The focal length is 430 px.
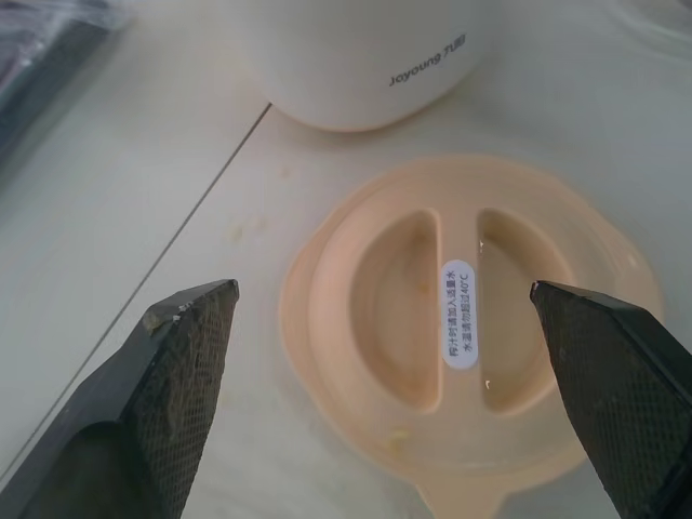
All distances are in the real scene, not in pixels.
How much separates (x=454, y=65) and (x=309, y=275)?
119mm

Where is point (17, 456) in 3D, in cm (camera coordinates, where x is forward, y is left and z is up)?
(20.9, 16.3, -9.7)

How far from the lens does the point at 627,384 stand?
0.07 m

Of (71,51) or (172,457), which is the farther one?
(71,51)

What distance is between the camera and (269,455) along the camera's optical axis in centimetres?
17.8

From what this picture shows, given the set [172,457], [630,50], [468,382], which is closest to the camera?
[172,457]

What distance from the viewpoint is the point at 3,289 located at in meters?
0.24

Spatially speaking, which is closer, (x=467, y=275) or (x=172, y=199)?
(x=467, y=275)

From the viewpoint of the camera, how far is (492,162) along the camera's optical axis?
0.569ft

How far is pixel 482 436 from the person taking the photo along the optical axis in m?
0.14

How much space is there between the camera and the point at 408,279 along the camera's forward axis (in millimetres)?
182

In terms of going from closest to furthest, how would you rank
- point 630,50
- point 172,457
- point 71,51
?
1. point 172,457
2. point 630,50
3. point 71,51

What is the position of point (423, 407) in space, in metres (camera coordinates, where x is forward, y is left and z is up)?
(0.148, -0.027, -0.051)

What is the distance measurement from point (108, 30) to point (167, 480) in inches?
11.96

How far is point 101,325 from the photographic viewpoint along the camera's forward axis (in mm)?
219

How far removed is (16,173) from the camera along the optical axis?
26.2cm

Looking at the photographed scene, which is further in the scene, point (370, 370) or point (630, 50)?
point (630, 50)

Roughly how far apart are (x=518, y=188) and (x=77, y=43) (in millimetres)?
284

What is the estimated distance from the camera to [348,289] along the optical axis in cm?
16.9

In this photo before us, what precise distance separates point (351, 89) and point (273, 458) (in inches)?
6.53

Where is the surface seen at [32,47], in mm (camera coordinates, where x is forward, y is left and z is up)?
(254, 189, 130)

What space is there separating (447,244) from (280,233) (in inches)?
3.36

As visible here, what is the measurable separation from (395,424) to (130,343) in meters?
0.10
